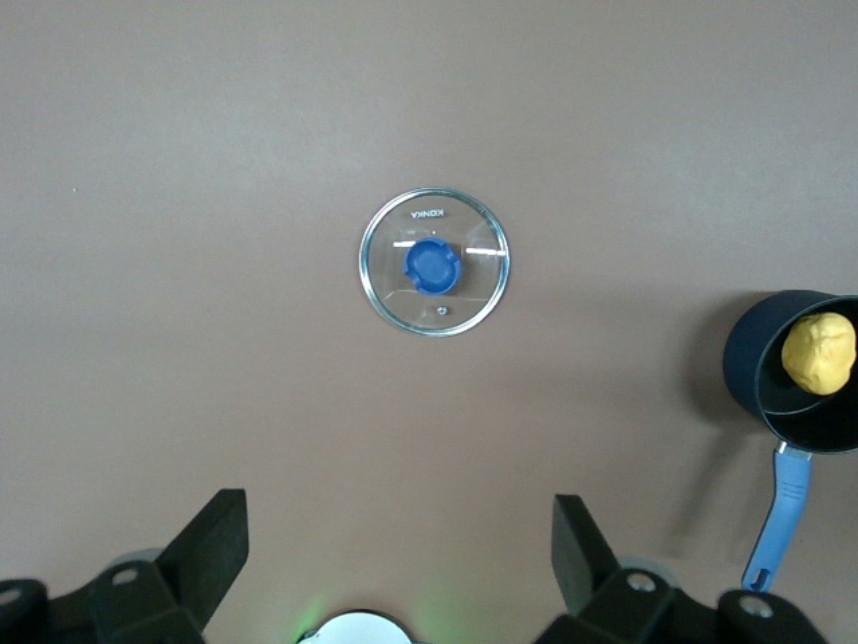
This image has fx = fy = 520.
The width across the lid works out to 17.3 cm.
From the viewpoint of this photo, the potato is 55.1 cm away.
